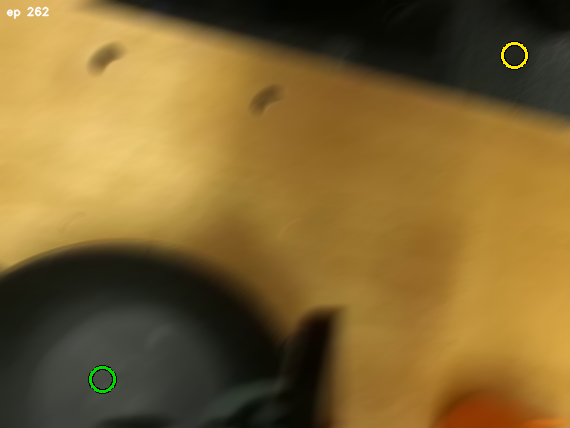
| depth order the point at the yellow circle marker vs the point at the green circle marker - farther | point at the yellow circle marker |
